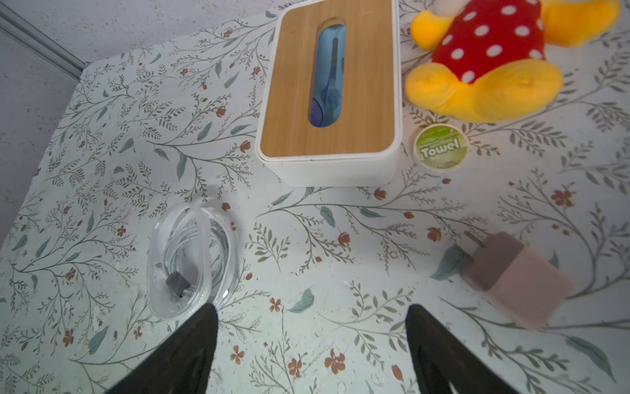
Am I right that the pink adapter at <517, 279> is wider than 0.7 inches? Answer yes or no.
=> Yes
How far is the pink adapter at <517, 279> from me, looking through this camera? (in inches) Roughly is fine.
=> The pink adapter at <517, 279> sits about 6 inches away.
